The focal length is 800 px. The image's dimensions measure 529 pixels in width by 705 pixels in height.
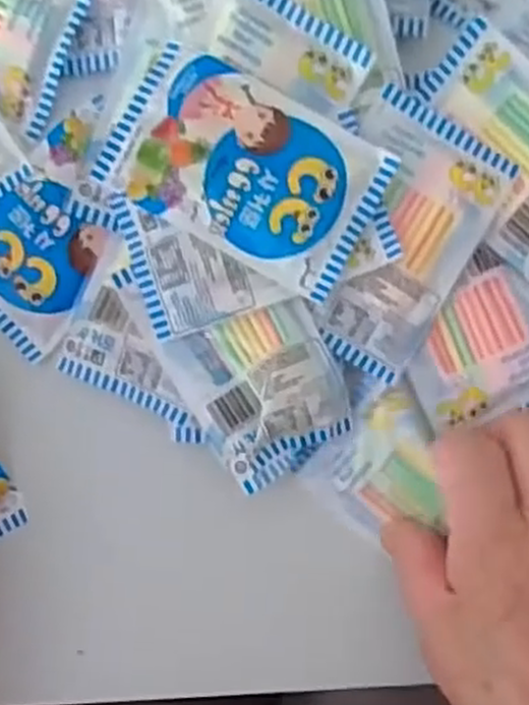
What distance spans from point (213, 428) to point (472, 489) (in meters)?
0.107

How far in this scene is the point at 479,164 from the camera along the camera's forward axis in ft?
1.102

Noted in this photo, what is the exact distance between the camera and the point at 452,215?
334 mm

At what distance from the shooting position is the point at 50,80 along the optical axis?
14.67 inches

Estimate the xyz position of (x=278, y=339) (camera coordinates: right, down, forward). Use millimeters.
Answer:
(6, -4, 328)

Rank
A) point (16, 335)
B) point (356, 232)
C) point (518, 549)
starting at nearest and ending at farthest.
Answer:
1. point (518, 549)
2. point (356, 232)
3. point (16, 335)

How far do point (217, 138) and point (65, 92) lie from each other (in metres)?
0.084

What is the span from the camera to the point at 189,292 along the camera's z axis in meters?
0.329

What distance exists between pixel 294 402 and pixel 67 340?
10.4 centimetres

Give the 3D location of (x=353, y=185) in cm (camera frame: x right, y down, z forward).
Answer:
(3.6, -6.3, 32.7)

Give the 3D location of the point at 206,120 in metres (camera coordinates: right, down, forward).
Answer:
(-0.021, -0.086, 0.332)

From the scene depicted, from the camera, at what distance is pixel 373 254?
329 mm

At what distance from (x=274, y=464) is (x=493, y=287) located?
0.119 meters

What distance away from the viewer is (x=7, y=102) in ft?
1.229

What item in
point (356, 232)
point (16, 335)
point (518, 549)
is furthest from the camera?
point (16, 335)

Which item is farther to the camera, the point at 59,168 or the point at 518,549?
the point at 59,168

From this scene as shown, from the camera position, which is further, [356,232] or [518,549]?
[356,232]

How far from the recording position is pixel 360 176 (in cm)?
32.8

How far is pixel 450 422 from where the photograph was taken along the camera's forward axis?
0.334 metres

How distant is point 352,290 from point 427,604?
12.9 cm

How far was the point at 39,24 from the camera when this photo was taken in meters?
0.372

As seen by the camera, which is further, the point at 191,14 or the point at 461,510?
the point at 191,14

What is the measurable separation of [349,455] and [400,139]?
0.423 feet
